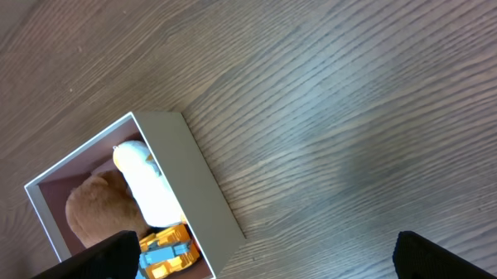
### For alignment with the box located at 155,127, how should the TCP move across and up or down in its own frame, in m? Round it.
0.12 m to the left, 0.03 m down

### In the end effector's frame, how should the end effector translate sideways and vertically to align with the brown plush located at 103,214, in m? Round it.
0.20 m to the left, 0.14 m down

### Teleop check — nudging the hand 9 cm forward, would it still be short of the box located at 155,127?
yep

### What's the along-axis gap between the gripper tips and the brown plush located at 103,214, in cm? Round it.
19 cm

